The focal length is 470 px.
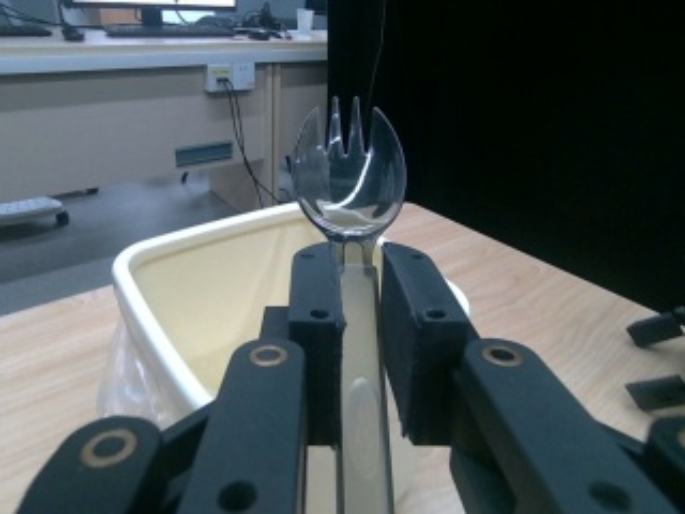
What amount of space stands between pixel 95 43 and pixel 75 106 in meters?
0.199

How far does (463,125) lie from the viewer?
1.444 meters

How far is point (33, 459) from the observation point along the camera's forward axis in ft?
1.008

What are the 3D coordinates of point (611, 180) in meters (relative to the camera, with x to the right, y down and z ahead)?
(0.633, -0.180, 1.139)

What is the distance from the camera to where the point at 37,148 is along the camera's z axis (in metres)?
1.300

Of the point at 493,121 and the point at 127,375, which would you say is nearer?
the point at 127,375

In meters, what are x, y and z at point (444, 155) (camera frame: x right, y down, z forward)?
(0.329, -0.332, 1.540)

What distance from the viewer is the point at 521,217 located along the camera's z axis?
4.461 feet

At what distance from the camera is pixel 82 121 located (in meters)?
1.342

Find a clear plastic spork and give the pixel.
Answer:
[349, 172]

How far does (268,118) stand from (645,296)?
130.4 centimetres

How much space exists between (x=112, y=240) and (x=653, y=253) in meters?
1.768

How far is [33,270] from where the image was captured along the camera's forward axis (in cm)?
156.1

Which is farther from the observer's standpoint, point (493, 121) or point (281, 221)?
point (493, 121)

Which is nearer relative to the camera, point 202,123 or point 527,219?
point 527,219

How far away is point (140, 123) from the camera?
1447 millimetres

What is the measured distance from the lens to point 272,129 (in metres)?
1.750
